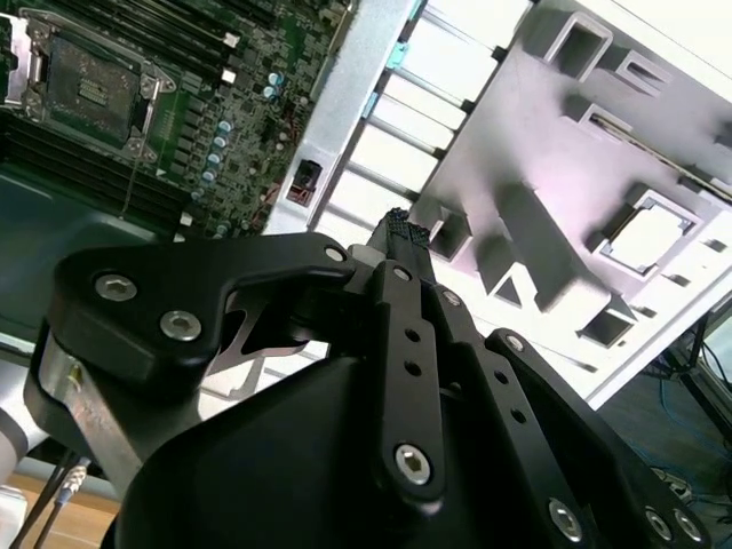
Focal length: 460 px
1. The surface at column 565, row 520 is less than 1.9 inches from camera, true? Yes or no?
no
2. Tell me: the surface at column 148, row 359 or the surface at column 558, row 331, which is nearer the camera?
It looks like the surface at column 148, row 359 is nearer.
3. Give the depth of the surface at column 293, row 207 relative to the camera.
Somewhere near 7.6 inches.
4. Find the distance between the surface at column 58, row 116 and the camera.
Depth: 12.6 inches.
5. Depth of the surface at column 76, row 82 from the viewer?
The camera is 12.1 inches from the surface at column 76, row 82.
